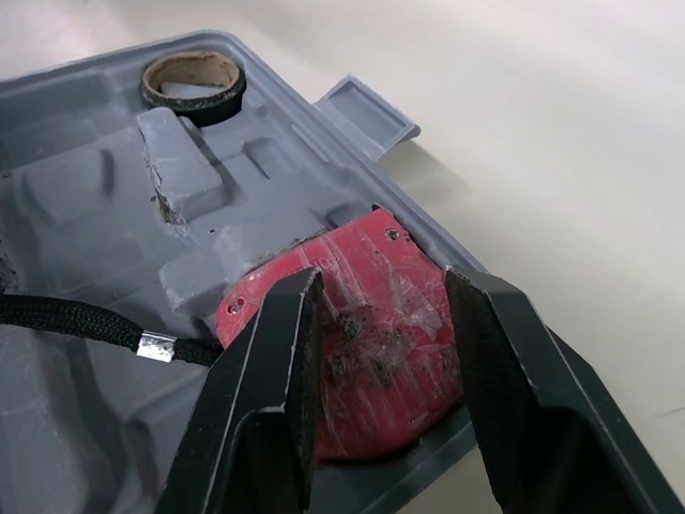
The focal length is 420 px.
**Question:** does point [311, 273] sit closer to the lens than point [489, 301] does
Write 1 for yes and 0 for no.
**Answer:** 0

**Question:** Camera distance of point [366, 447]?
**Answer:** Somewhere near 87 mm.

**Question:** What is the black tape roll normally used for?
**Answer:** Wrapping or sticking things

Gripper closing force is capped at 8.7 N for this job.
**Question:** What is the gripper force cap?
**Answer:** 8.7 N

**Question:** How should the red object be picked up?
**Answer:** Grip it firmly by its sides and lift slowly so the attached cord doesn't snag.

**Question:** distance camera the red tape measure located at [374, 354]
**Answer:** Close to 95 mm.

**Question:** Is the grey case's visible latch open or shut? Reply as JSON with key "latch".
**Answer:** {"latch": "open"}

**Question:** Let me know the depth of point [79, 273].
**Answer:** It's about 122 mm away.

